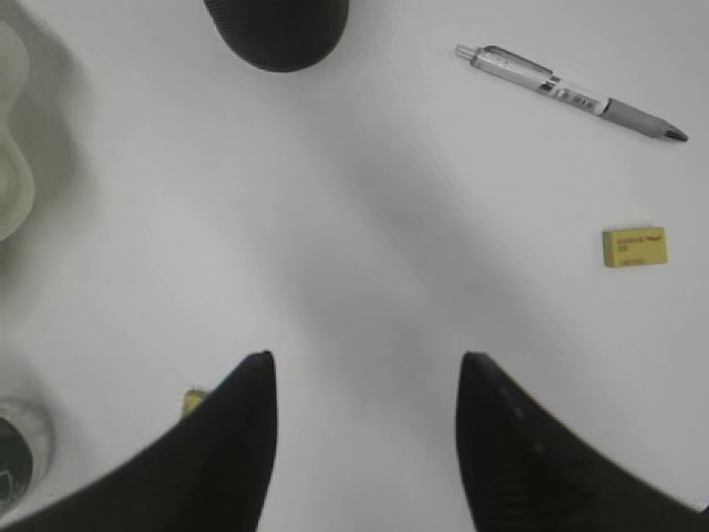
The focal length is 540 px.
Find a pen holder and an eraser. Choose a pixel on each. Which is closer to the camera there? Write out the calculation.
Pen holder: at (278, 27), depth ≈ 25.7 cm
Eraser: at (634, 247), depth ≈ 31.6 cm
Comparison: 25.7 < 31.6
Closer to the camera: pen holder
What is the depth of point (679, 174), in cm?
32.7
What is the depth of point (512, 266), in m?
0.323
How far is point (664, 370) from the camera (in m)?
0.329
